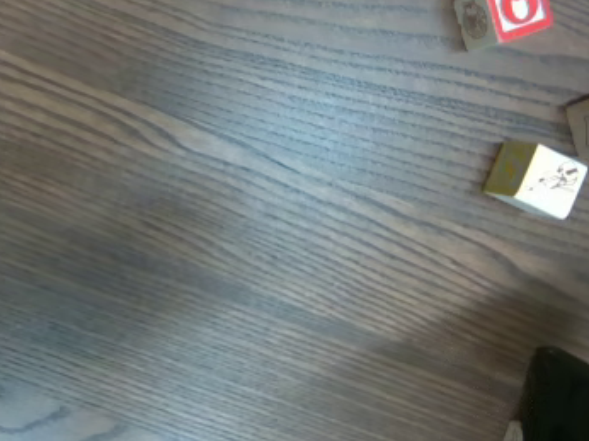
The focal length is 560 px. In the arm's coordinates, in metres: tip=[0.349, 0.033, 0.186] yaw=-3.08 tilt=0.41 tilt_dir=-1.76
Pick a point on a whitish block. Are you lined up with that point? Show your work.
Whitish block: at (535, 179)
Going straight down, the gripper lands at: (182, 224)
Offset right in the picture ≈ 0.173 m
Offset up in the picture ≈ 0.025 m
Picture right, in the arm's axes = (cos(yaw), sin(yaw)) = (cos(-3.08), sin(-3.08)) = (-0.998, -0.062)
Picture up, in the arm's axes = (-sin(yaw), cos(yaw)) = (0.062, -0.998)
Move = offset right · picture right + offset up · picture up = 0.173 · (-0.998, -0.062) + 0.025 · (0.062, -0.998) = (-0.171, -0.036) m
Target = tip + move = (0.349, 0.033) + (-0.171, -0.036) = (0.178, -0.003) m
Length of the move = √((-0.171)² + (-0.036)²) = 0.175 m
Lined up (within 0.02 m)? 0.175 ≥ 0.02, so no
